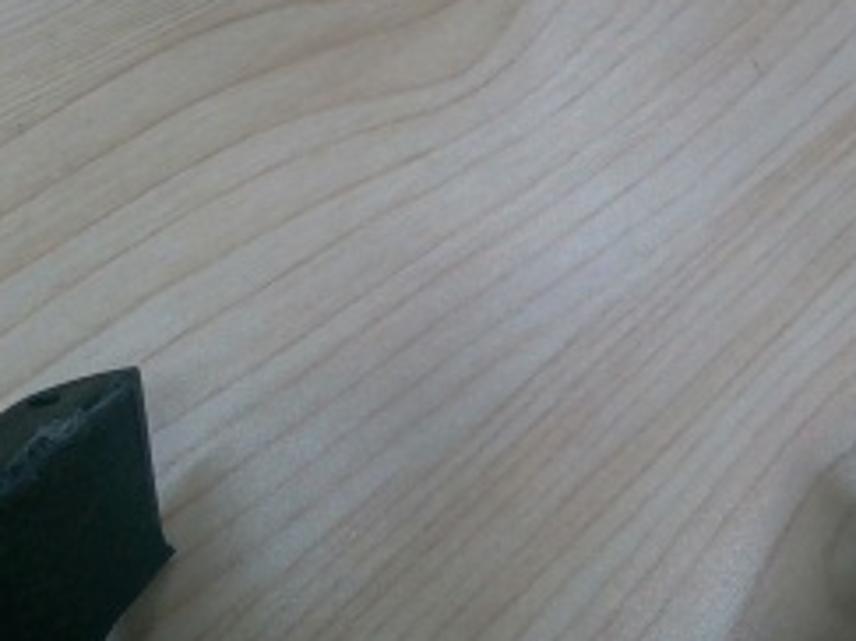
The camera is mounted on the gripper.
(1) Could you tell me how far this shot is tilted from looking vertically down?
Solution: 29°.
